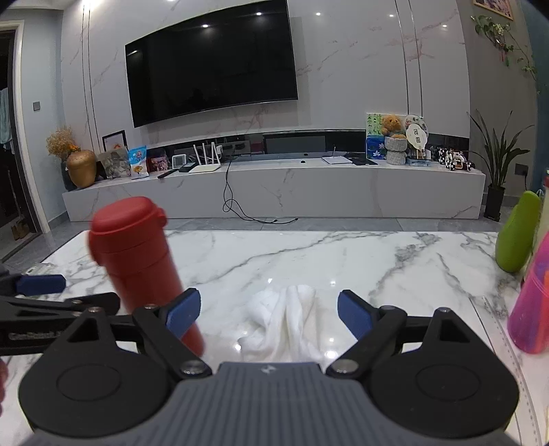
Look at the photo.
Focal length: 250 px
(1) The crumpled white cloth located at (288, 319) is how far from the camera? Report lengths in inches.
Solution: 11.0 in
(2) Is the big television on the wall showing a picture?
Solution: No, its screen is dark.
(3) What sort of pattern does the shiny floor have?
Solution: The floor is white with grey, marble-like veins.
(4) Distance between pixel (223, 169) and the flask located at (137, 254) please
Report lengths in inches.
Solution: 57.5 in
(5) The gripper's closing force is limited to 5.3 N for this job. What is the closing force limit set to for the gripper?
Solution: The closing force limit is 5.3 N.
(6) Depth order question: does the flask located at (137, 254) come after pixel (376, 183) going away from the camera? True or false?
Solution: False
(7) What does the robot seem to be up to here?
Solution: Reaching for a crumpled white item
